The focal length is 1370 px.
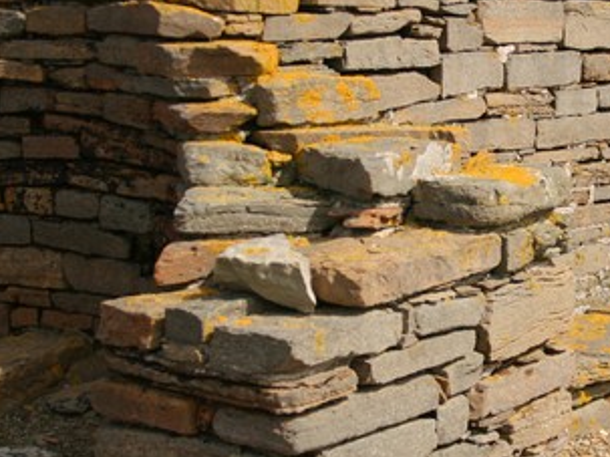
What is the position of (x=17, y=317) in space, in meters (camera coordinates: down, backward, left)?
(0.52, -8.49, 1.70)

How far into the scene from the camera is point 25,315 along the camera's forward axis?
27.8 ft

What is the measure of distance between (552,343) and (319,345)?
1780mm

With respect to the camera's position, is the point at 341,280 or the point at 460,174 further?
the point at 460,174

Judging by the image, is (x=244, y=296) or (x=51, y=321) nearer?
(x=244, y=296)

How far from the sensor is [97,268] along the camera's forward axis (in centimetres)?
811

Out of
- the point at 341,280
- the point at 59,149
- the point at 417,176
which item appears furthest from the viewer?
the point at 59,149

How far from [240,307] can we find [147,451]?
27.5 inches

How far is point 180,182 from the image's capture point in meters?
7.12

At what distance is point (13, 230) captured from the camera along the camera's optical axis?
8424 mm

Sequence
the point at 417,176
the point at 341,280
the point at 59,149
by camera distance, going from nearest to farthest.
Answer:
1. the point at 341,280
2. the point at 417,176
3. the point at 59,149

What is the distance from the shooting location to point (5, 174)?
8.47 m

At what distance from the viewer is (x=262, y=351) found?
17.0ft

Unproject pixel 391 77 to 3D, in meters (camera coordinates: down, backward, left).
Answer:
(-0.89, -8.06, -0.51)

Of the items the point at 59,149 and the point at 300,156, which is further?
the point at 59,149

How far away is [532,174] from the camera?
645 cm

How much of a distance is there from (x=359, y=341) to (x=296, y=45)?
263 centimetres

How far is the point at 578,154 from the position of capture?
9.97 m

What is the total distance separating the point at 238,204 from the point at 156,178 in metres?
1.37

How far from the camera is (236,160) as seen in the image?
6.86 metres

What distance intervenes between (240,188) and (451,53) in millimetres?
2391

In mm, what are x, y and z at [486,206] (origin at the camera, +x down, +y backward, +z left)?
(-97, -6051, -803)

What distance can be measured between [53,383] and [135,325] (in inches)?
92.5
